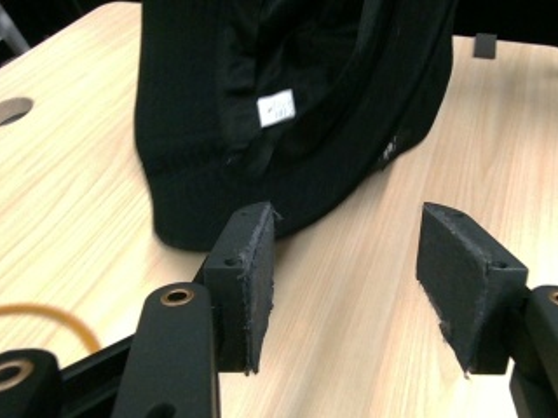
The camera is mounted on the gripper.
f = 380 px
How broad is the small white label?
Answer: 3.0 centimeters
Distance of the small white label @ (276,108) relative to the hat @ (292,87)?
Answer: 2.4 centimeters
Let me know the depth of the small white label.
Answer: 31.4 centimeters
